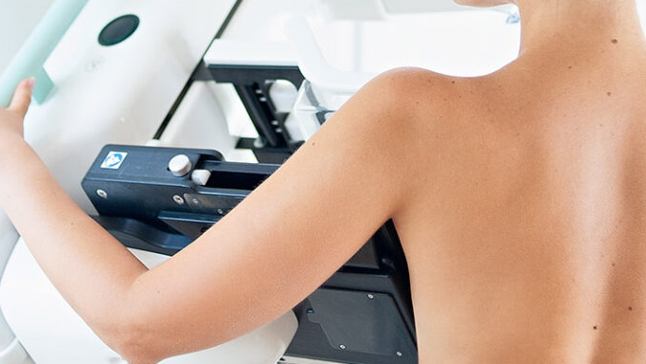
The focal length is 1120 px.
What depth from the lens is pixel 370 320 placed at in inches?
42.4

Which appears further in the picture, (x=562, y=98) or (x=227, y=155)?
(x=227, y=155)

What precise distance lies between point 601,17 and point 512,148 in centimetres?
14

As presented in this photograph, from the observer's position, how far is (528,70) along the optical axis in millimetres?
881

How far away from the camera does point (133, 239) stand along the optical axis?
1.12 meters

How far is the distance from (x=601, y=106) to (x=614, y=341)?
182 mm

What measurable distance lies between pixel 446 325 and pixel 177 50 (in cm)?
55

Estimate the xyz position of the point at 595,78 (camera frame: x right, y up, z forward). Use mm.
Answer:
(212, 81, 874)

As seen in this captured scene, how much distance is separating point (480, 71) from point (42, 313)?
0.52 m

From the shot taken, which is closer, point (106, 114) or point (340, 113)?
point (340, 113)

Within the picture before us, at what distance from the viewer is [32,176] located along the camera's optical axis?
3.45 ft

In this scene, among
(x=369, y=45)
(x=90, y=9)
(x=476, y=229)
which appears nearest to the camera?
(x=476, y=229)

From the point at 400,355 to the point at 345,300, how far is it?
0.30 feet

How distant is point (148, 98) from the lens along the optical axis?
1.25 metres

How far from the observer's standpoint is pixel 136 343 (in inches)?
36.5

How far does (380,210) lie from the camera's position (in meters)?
0.87

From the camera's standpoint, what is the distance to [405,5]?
1.37 meters

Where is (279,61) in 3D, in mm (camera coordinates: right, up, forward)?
(-47, 133, 1220)

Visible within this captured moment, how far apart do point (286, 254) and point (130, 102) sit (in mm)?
441

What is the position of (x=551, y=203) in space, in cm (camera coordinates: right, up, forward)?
(17, -2, 85)

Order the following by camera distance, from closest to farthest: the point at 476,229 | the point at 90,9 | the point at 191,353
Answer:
the point at 476,229 → the point at 191,353 → the point at 90,9

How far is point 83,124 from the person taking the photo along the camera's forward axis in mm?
1212
